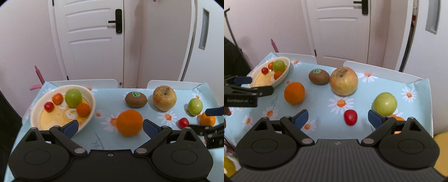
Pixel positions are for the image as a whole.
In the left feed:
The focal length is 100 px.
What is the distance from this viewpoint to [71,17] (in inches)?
32.37

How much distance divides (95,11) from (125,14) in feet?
1.018

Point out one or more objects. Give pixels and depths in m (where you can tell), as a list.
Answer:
- white door [91,42]: 1.029 m
- small orange [208,120]
- kiwi [136,99]: 0.279 m
- cream bowl [35,110]: 0.256 m
- green apple [73,97]: 0.276 m
- big yellow apple [164,98]: 0.249 m

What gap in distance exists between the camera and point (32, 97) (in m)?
0.747

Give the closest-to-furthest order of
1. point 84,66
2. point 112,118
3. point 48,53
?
point 112,118 < point 48,53 < point 84,66

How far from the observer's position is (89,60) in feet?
3.872

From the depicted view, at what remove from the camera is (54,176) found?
0.036 meters

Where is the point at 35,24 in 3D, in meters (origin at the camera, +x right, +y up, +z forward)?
(-0.703, 0.687, 0.604)

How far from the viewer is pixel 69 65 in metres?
1.220

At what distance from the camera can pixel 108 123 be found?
0.263 metres

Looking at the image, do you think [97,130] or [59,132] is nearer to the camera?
[59,132]

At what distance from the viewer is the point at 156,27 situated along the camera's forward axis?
55.5 cm

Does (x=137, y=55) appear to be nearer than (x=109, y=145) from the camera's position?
No

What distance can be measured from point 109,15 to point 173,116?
1.065m

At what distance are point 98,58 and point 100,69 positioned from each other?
151 mm

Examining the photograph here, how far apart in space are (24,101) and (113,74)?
105.2cm

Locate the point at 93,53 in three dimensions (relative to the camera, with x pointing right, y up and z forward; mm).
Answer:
(-194, 502, 1120)

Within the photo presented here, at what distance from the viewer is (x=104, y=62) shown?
3.915ft
